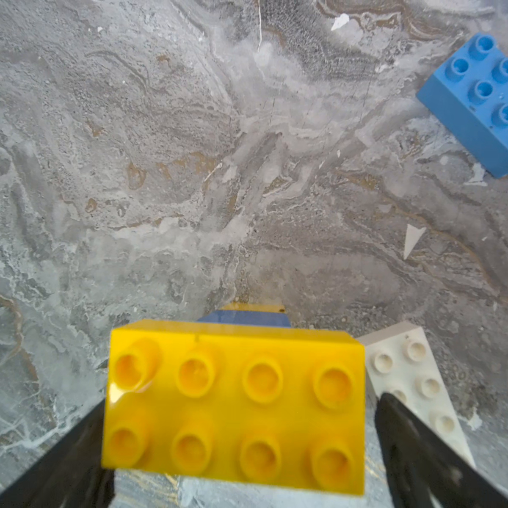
Input: If a scanner bar swept this photo starting at its right side, which would it pass over sooner, the yellow oblong brick located at (234, 396) or the white brick located at (410, 365)? Format: JSON
Output: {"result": "the white brick"}
Input: Is it false that the yellow oblong brick located at (234, 396) is closer to the camera than the white brick located at (410, 365)? Format: JSON
Output: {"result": "no"}
Input: To get the white brick located at (410, 365) closer to the gripper, should someone slide it right or left in the camera image? Format: JSON
Output: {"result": "left"}
Input: For which would a laser rangefinder at the camera measure a longer light flight time: the yellow oblong brick located at (234, 396) or the white brick located at (410, 365)? Format: JSON
Output: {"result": "the white brick"}
